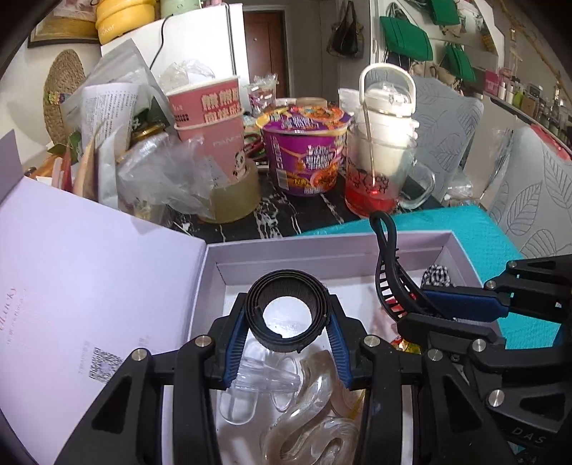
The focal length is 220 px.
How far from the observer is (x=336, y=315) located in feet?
0.313

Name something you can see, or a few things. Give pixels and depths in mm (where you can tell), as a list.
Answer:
- purple noodle bowl [304,150]: 254 mm
- black rolled strap coil [290,311]: 182 mm
- tape roll [232,197]: 268 mm
- open lilac box [322,250]: 173 mm
- box lid [89,286]
- white kettle [390,107]: 245 mm

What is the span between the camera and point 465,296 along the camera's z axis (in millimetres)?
85

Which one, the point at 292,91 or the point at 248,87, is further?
the point at 292,91

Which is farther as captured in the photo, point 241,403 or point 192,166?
point 192,166

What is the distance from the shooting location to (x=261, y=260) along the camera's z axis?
0.177m

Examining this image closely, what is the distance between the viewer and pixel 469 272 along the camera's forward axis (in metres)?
0.138

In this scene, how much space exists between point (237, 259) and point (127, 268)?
0.088m

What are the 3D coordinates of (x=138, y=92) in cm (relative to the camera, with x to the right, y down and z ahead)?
(-21.6, -22.2, 21.3)

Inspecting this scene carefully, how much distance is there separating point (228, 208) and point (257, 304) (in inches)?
7.61

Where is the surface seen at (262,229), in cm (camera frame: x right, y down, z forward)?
(-2.8, -1.5, 27.2)

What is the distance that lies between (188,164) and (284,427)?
0.719 ft

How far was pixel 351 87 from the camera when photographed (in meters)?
1.618

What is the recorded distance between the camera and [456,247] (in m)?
0.155

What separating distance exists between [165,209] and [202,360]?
0.222 m

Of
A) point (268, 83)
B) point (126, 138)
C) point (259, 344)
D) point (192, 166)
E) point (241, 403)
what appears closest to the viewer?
point (241, 403)

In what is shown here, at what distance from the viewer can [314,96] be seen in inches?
100.90

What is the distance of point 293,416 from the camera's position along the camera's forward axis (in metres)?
0.099
